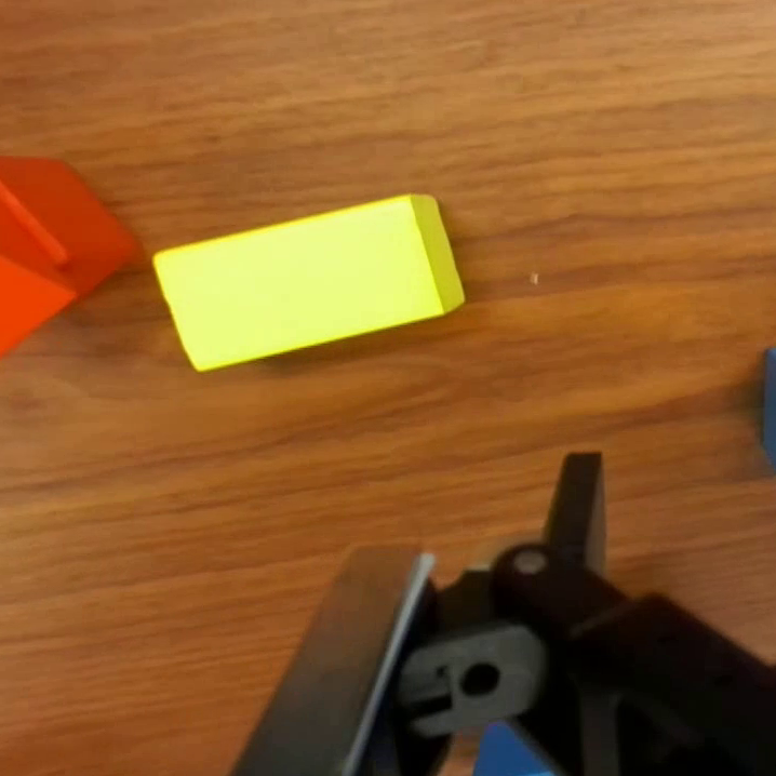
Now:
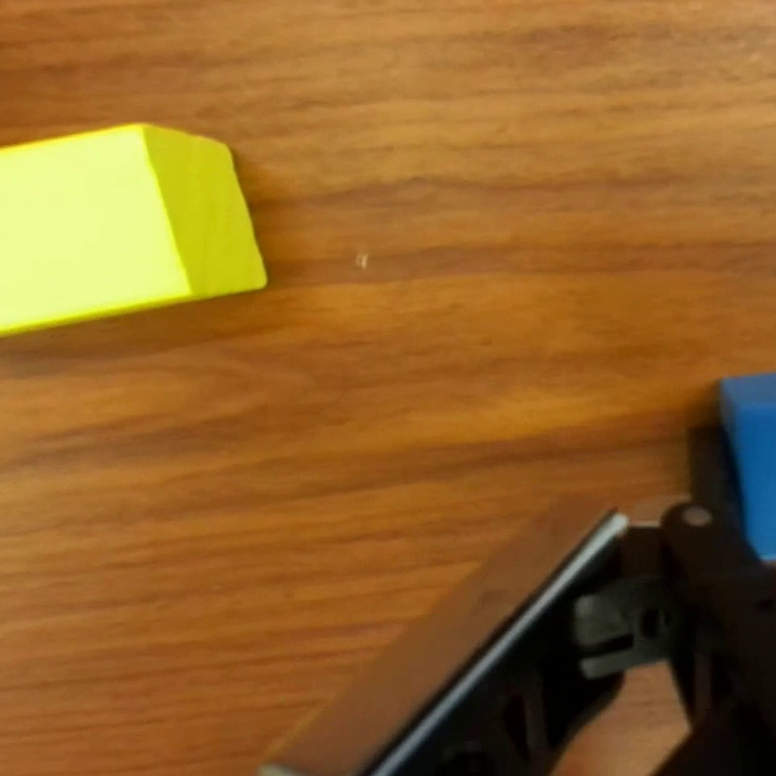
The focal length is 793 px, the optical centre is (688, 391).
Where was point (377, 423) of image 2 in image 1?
[546, 399]
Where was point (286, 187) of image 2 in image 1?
[478, 227]
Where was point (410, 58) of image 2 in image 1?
[569, 128]
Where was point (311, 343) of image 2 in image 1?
[497, 342]
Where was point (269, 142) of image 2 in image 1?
[464, 193]
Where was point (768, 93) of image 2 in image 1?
out of view
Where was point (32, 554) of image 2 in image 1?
[287, 511]
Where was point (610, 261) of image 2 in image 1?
[718, 270]
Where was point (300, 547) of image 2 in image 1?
[489, 496]
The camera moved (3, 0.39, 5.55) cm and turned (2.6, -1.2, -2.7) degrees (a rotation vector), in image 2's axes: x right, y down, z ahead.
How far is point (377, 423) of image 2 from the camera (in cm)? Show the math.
Same point in image 1: (546, 399)
Lens distortion: small
Without the rotation = (546, 399) rotated by (-2.6, 1.2, 2.7) degrees = (562, 429)
Shift in x = 562 - 377 = 185 px
Pixels from centre = 562 - 688 = -126 px
Depth = (focal length * move right - pixels from centre * move ahead) / shift = (793 * 3 - (-126) * 5.55) / 185 = (2379 - (-699.3)) / 185 = 3078.3 / 185 = 16.6 cm
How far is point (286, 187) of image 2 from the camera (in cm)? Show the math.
Same point in image 1: (478, 227)
Lens distortion: small
Without the rotation = (478, 227) rotated by (-2.6, 1.2, 2.7) degrees = (504, 256)
Shift in x = 504 - 286 = 218 px
Pixels from centre = 504 - 688 = -184 px
Depth = (focal length * move right - pixels from centre * move ahead) / shift = (793 * 3 - (-184) * 5.55) / 218 = (2379 - (-1021.2)) / 218 = 3400.2 / 218 = 15.6 cm
